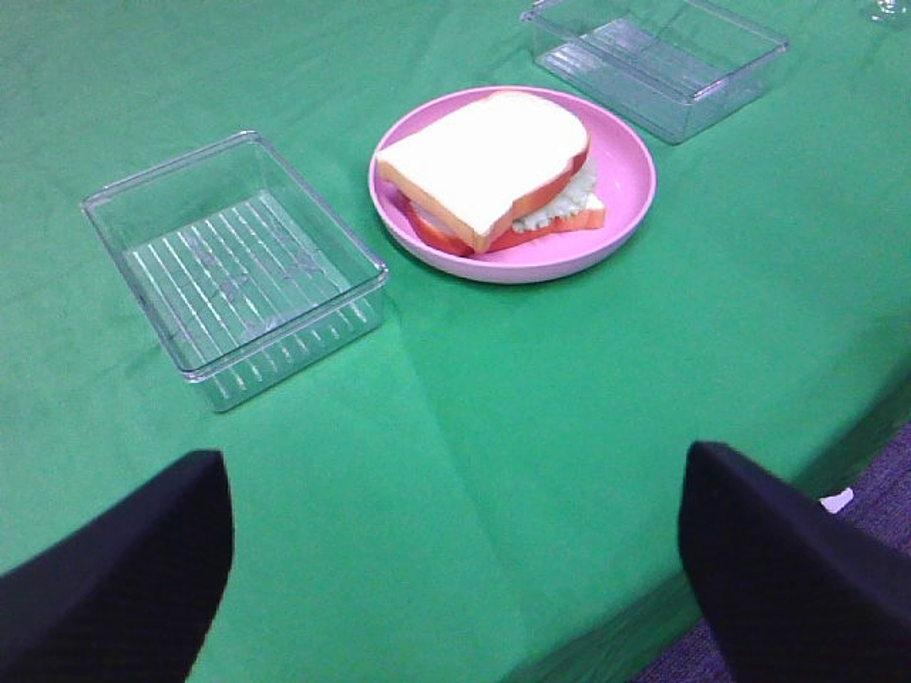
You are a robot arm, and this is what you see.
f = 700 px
Input: Give the along-axis distance from the fingertip plane to the plate at (x=548, y=256). In millimeters, please. Tell me briefly.
Output: About 371 mm along the axis.
Input: Relative to the gripper, how far over to the left or right is the plate at (x=548, y=256)? In millimeters, please. Tell me briefly.
Output: 73 mm right.
